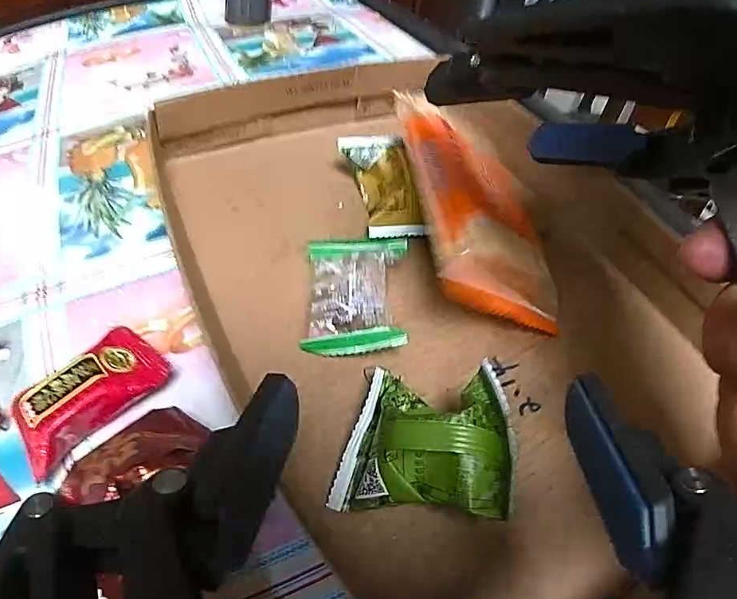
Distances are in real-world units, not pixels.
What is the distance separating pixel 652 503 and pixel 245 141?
26.7 cm

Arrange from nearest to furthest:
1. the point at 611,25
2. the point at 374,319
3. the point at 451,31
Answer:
the point at 611,25
the point at 374,319
the point at 451,31

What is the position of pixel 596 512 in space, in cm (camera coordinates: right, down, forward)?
(8.0, 8.0, 15.3)

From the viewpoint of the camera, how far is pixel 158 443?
0.427 feet

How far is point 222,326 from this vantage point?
190 millimetres

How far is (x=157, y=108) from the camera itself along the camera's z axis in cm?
22.6

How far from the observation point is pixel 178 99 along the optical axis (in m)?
0.229

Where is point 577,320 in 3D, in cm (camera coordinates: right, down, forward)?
(9.5, 1.1, 21.1)

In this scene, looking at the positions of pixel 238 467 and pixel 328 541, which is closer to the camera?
pixel 238 467

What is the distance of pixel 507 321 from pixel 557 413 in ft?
0.153

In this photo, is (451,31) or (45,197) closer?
(45,197)

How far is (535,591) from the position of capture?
13.5 centimetres

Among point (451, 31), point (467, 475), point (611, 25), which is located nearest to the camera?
point (611, 25)

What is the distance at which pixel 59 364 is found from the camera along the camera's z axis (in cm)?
16.8

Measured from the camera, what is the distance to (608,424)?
3.56 inches

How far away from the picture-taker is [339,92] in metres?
0.280

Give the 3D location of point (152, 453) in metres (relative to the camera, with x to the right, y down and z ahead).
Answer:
(-0.062, 0.044, 0.125)

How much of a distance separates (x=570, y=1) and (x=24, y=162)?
1.003 feet

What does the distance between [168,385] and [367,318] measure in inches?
3.15

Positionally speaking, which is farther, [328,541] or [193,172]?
[193,172]

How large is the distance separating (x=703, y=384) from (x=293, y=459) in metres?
0.187

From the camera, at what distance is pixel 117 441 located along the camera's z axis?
0.129m

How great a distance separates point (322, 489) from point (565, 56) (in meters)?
0.146
